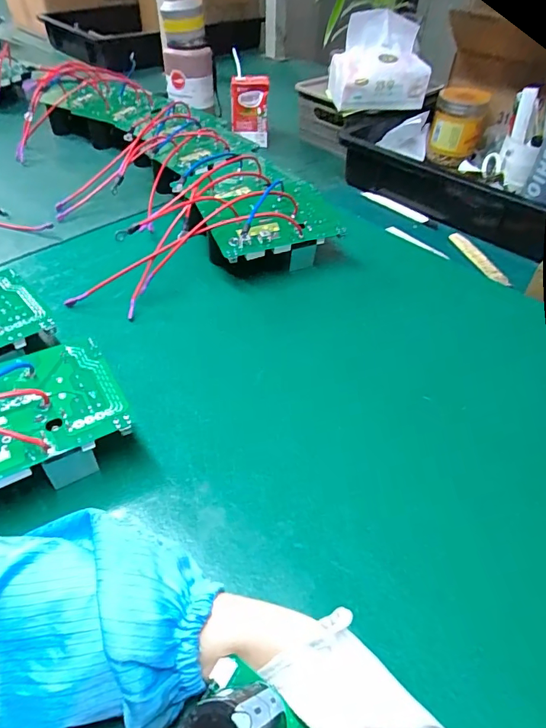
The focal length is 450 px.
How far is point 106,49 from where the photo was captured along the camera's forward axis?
1.31 m

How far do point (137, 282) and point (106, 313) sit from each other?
49 mm

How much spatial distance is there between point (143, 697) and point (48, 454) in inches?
6.63

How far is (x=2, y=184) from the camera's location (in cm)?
75.1

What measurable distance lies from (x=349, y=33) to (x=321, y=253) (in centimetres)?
39.7

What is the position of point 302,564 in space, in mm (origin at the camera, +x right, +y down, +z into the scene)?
(21, 144, 325)

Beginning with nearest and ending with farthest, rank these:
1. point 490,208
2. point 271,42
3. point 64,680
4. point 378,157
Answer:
point 64,680, point 490,208, point 378,157, point 271,42

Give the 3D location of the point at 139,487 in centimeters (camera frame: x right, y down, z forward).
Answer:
(-10.6, 9.8, 36.0)

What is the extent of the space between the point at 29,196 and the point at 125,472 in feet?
1.84

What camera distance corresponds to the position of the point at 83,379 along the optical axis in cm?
36.5

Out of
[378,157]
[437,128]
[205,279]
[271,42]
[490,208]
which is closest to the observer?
[205,279]

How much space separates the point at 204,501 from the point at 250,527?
0.135 ft

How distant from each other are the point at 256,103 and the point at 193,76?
170mm

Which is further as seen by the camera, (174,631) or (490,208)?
(490,208)

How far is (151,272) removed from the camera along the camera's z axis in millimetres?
502

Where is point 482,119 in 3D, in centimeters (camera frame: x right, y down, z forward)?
(36.1, -42.2, 78.3)

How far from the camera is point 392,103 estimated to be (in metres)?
0.76

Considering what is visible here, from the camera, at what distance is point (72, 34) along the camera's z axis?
1416 millimetres

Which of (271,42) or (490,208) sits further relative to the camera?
(271,42)

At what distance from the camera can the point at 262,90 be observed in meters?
0.82

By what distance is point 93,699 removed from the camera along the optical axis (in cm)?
22.4

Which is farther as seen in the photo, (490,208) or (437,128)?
(437,128)

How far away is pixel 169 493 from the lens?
35.6 centimetres
